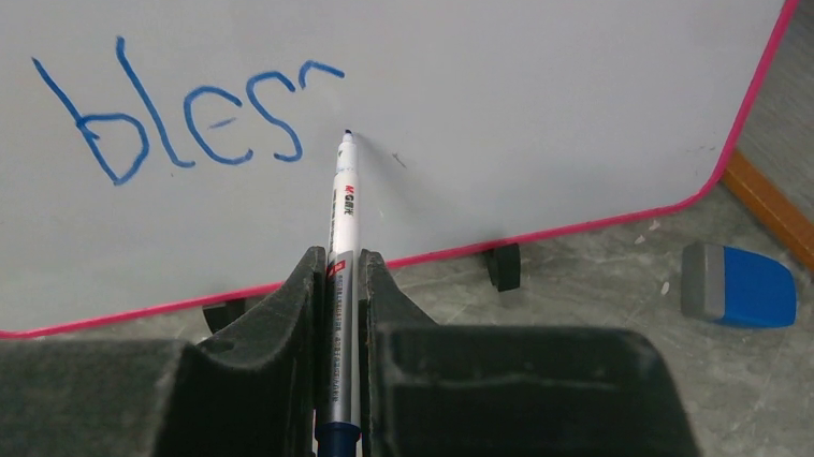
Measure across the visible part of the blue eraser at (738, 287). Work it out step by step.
True span ≈ 4.4 cm
Edges: (732, 325), (744, 251)
Apparent span = √((744 − 732)² + (325 − 251)²) = 75 px
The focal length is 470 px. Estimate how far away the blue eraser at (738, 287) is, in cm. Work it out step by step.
Distance = focal length × true span ÷ apparent span = 470 × 4.4 ÷ 75 = 27.6 cm
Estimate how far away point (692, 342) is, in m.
0.270
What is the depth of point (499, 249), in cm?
25.5
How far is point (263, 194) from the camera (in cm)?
21.8
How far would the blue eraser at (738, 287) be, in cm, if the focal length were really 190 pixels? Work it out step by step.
Distance = focal length × true span ÷ apparent span = 190 × 4.4 ÷ 75 = 11.1 cm
